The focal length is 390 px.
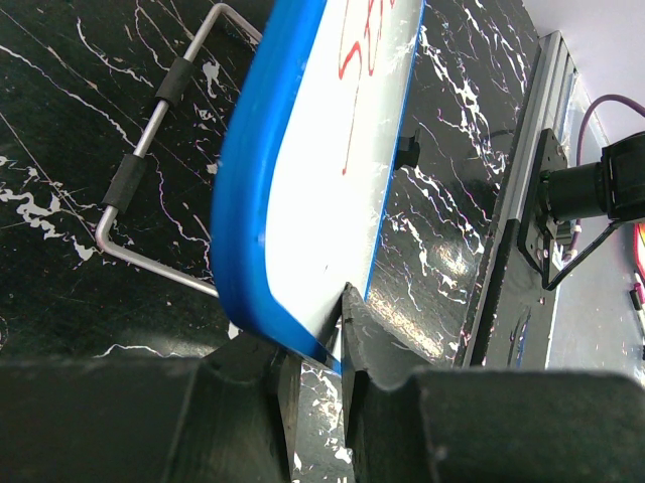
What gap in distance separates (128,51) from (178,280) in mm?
116

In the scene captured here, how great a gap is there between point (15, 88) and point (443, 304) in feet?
1.026

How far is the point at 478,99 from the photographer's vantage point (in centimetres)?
41.7

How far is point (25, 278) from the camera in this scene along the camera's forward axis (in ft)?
0.515

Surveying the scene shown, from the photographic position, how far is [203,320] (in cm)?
20.2

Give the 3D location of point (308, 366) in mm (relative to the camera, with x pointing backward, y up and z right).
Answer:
(-241, -75, -9)

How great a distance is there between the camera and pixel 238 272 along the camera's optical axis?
2.47 inches

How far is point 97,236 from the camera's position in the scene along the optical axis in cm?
17.3

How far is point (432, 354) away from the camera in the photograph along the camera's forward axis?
320 mm

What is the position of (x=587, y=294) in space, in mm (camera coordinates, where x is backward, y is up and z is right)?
(-560, -71, 379)

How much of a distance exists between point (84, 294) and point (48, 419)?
0.527ft

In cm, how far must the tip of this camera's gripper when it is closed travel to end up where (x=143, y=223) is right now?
9.8

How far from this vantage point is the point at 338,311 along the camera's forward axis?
0.444 ft

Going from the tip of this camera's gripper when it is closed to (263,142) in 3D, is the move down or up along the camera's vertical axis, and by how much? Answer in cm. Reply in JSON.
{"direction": "up", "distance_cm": 3.5}

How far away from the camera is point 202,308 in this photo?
202 mm

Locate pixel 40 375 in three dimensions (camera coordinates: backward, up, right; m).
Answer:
(-0.034, -0.011, -0.025)

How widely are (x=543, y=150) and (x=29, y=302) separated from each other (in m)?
0.530

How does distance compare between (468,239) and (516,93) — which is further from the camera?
(516,93)

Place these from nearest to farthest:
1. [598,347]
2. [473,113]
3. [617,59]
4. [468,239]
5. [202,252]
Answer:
[202,252], [468,239], [473,113], [598,347], [617,59]

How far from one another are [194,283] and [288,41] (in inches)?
6.50

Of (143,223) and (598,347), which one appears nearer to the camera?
(143,223)

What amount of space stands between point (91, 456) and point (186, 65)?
212 mm

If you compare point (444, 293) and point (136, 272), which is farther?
point (444, 293)

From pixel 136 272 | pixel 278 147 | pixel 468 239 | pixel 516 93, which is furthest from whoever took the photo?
pixel 516 93

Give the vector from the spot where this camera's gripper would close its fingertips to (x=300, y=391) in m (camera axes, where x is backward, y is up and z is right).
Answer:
(-0.085, -0.068, -0.012)

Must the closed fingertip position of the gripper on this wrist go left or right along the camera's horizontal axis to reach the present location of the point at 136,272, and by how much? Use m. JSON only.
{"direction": "left", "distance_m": 0.086}

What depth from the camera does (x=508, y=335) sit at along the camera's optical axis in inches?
15.72
